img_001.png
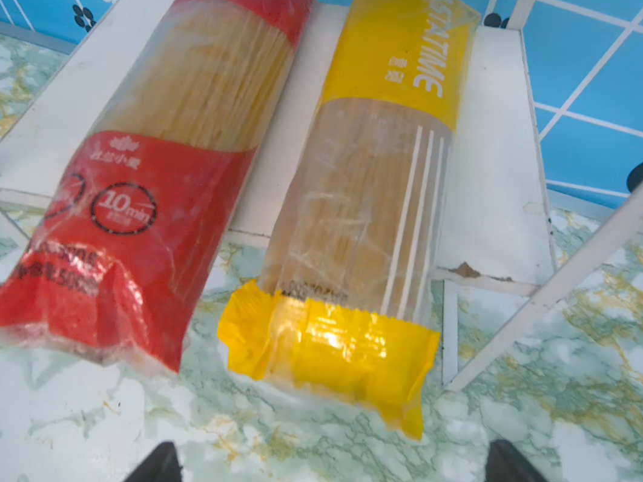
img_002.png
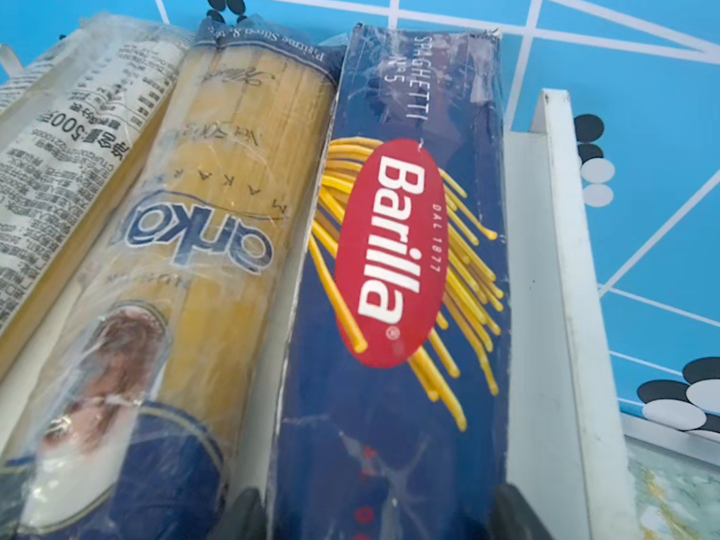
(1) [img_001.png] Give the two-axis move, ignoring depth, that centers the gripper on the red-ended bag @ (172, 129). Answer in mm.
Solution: The offset is 65 millimetres left and 46 millimetres up.
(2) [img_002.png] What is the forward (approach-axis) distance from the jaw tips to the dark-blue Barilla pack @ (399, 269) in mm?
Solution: Around 47 millimetres to go.
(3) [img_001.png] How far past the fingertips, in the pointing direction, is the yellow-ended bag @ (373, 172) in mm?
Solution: 91 millimetres along the approach axis.
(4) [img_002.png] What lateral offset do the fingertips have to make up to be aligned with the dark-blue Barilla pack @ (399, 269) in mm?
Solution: Looks like 8 millimetres right.
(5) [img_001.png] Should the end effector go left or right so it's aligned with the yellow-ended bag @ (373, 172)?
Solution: Right, as far as I can tell.
